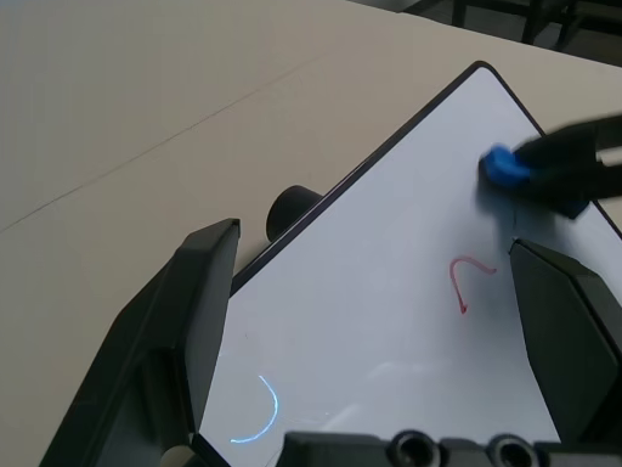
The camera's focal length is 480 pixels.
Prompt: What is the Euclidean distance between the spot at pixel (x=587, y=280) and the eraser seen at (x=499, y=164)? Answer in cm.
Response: 18.1 cm

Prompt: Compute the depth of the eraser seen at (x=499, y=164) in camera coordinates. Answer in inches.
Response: 10.2 in

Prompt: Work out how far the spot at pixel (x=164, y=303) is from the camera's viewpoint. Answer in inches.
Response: 3.3 in

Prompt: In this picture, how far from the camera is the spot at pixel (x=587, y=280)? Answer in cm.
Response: 9.3 cm

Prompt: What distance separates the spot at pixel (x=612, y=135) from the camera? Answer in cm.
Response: 25.7 cm

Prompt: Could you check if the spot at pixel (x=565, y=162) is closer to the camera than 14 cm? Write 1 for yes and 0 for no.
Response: 0

